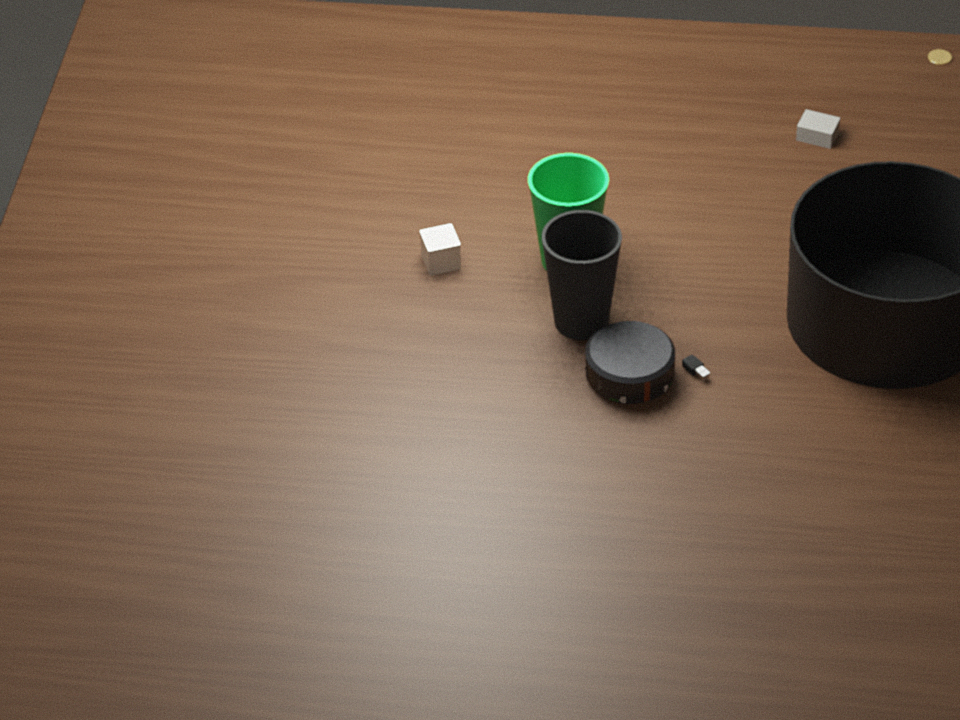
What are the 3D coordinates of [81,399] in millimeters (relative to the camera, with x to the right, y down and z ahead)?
(-378, 37, 2505)

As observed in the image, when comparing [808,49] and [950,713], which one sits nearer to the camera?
[950,713]

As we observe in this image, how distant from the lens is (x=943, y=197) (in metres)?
2.55

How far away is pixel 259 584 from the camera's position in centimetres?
233.2

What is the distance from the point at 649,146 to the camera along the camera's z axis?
275.5 centimetres

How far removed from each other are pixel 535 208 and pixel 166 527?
1.587 feet

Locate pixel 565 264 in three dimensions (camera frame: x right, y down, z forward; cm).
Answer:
(8.0, -8.9, 246.9)

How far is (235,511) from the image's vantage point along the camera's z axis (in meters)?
2.40

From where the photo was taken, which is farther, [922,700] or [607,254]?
[607,254]

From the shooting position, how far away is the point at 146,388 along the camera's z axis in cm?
251.3

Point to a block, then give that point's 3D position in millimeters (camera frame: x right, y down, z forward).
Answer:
[818,129], at (351, -239, 2738)

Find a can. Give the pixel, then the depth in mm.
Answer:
(630,362), 2473 mm

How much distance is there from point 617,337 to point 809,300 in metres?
0.18

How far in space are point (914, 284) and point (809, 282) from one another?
176mm

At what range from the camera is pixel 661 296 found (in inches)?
101.93

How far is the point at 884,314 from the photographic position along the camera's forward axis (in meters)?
2.42

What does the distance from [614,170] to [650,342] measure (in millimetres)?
297

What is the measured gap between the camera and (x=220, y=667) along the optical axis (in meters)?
2.27
